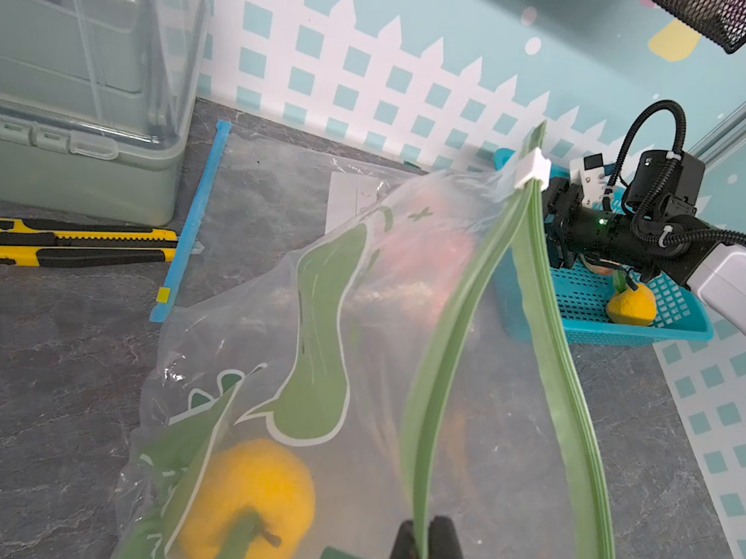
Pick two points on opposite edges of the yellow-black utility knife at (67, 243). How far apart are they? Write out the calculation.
Physical size ≈ 3.9 cm
Endpoints: (67, 267), (68, 223)
Apparent size = √((68 − 67)² + (267 − 223)²) = 44 px
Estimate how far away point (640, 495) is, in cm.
53.4
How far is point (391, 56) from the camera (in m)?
0.52
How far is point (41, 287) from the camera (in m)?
0.33
